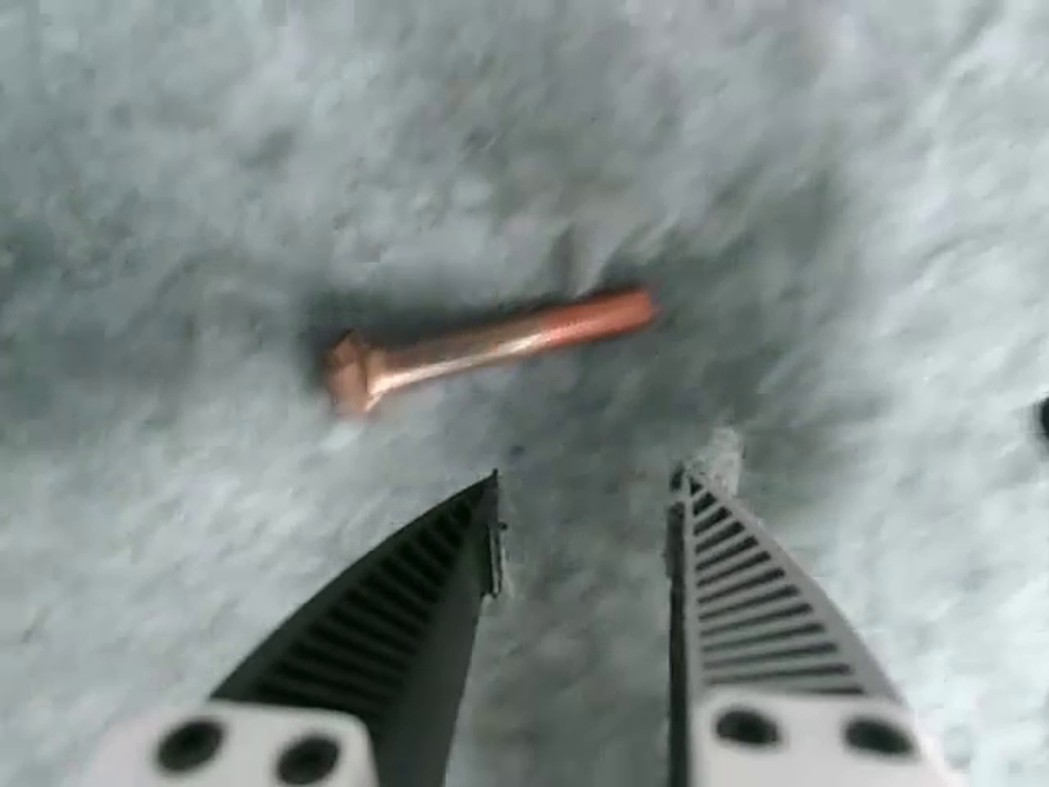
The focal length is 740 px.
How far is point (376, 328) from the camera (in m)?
0.159
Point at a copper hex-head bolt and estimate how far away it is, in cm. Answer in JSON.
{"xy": [484, 343], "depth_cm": 15.9}
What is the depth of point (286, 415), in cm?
15.7
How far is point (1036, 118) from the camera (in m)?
0.197
